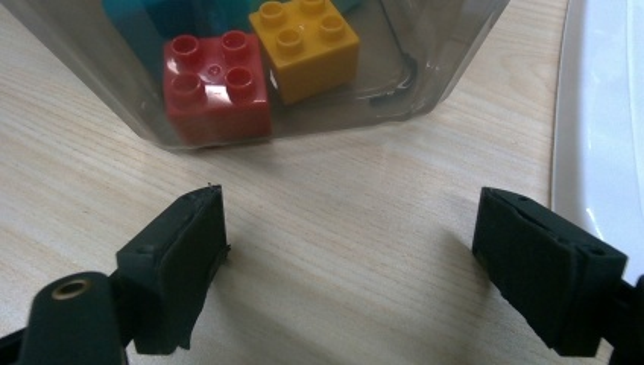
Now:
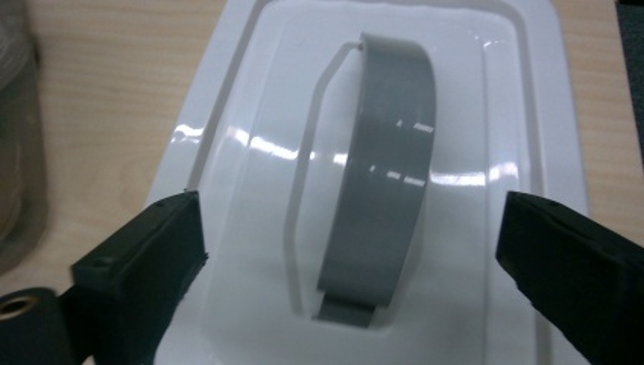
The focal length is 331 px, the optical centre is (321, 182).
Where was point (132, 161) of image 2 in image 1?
[509, 55]
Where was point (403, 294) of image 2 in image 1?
out of view
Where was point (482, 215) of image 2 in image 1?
out of view
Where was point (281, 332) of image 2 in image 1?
out of view
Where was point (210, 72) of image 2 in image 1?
out of view
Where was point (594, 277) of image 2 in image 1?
on the gripper
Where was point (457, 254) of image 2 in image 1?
out of view
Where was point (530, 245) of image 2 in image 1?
on the gripper
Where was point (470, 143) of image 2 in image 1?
out of view
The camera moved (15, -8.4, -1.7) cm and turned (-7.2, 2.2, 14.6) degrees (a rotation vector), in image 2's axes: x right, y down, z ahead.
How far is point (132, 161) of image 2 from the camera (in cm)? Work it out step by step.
In image 1: (509, 55)
Lens distortion: small
Without the rotation = (509, 55) rotated by (7.2, -2.2, -14.6) degrees = (460, -37)
Disparity in x = 460 - 132 = 328 px
Pixels from centre = 460 - 321 = 139 px
Depth = (focal length * move right - pixels from centre * move ahead) / disparity = (331 * 15 - 139 * (-1.7)) / 328 = (4965 - (-236.3)) / 328 = 5201.3 / 328 = 15.9 cm
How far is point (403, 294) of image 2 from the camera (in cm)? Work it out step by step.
In image 1: out of view, so can't triangulate
Depth: about 12.5 cm
